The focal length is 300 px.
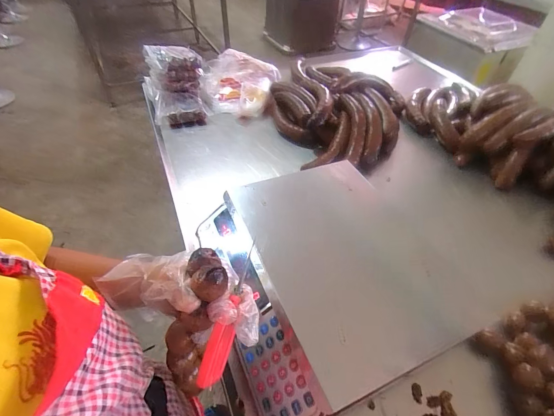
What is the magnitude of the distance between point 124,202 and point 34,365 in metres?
1.81

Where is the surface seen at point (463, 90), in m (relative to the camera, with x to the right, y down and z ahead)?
(0.626, -0.396, 1.001)

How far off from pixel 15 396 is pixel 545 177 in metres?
0.97

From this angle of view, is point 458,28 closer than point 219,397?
No

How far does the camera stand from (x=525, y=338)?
1.463ft

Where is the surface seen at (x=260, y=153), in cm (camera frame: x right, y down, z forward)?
(-4.5, -14.5, 79.3)

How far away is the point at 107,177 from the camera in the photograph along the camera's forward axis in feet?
6.29

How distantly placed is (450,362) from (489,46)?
2.15 meters

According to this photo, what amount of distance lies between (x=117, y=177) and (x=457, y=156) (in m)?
1.89

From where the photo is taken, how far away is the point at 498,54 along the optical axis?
179.8 centimetres

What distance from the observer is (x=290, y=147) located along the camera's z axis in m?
0.81

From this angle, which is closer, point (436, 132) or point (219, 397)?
point (436, 132)

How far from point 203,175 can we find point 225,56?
0.51 metres

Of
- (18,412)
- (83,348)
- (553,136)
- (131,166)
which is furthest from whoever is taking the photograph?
(131,166)

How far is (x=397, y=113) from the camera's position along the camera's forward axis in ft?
3.18

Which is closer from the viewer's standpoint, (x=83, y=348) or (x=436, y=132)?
(x=83, y=348)

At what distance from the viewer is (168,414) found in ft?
1.07

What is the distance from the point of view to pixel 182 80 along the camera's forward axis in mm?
918

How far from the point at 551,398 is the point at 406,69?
1.18 m

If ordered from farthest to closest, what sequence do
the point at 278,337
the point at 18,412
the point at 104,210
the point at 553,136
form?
the point at 104,210 > the point at 553,136 > the point at 278,337 > the point at 18,412

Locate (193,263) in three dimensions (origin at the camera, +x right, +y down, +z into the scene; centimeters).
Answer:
(-8.5, 5.6, 30.2)

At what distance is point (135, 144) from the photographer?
221.2cm

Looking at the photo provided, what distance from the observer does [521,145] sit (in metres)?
0.69
